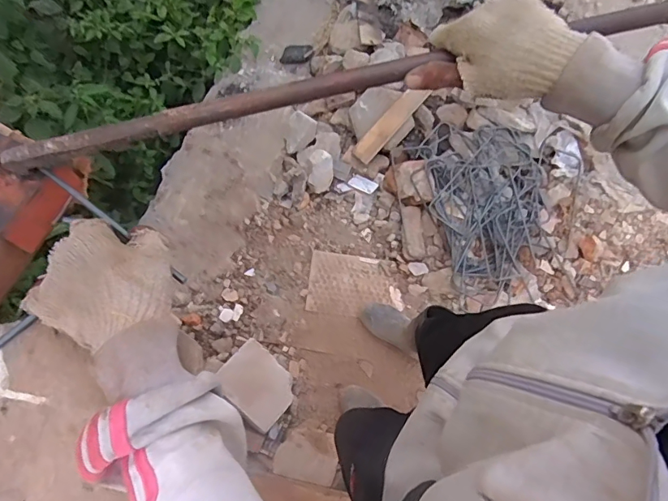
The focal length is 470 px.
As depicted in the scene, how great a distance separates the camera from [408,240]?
148.2 cm

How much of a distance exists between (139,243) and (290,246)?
3.645ft

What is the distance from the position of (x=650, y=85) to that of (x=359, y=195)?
47.41 inches

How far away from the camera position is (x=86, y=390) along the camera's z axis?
0.38 meters

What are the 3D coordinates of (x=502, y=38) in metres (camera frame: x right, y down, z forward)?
(0.142, -0.178, 0.393)

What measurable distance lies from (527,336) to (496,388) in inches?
1.53

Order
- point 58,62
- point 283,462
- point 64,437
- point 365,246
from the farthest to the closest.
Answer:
1. point 58,62
2. point 365,246
3. point 283,462
4. point 64,437

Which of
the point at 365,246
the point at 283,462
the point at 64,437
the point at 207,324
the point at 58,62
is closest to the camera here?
the point at 64,437

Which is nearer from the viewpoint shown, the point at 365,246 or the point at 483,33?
the point at 483,33

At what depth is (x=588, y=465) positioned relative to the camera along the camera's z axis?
0.18 meters

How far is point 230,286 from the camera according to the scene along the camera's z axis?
1.43m

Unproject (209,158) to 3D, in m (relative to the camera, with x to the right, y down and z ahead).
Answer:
(-0.407, -0.302, 1.541)

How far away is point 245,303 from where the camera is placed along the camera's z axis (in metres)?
1.40

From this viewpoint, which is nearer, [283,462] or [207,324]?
[283,462]

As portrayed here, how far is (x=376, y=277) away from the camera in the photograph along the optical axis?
1.45 meters

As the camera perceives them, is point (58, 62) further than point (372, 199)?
Yes

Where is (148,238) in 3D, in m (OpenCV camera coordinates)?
(-0.155, -0.010, 0.393)

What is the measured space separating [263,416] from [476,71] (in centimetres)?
105.5

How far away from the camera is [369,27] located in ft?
5.42

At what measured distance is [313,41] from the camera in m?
1.77

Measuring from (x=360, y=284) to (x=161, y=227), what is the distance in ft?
2.20

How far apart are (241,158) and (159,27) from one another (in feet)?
2.19

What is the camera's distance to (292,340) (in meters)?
1.35
